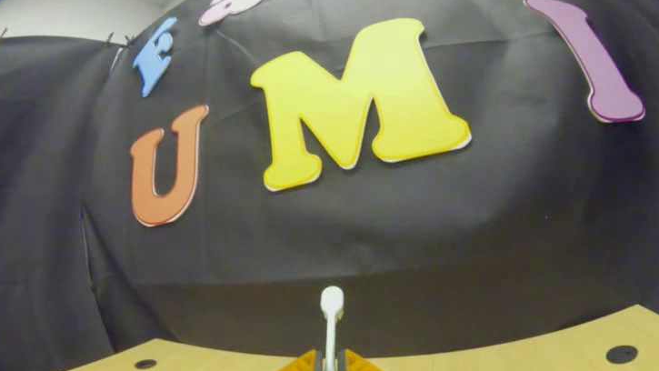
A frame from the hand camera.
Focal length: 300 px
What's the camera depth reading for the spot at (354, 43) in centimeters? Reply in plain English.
It's about 50.6 centimeters away.
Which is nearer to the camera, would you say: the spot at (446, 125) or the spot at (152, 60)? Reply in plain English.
I'd say the spot at (446, 125).
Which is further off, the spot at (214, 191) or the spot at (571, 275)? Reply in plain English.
It's the spot at (214, 191).
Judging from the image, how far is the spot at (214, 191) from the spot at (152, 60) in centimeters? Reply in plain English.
Straight line: 67.3 centimeters.
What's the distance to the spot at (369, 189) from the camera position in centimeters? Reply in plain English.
That's 44.2 centimeters.
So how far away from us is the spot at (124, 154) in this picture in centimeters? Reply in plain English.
Roughly 71.3 centimeters from the viewpoint.
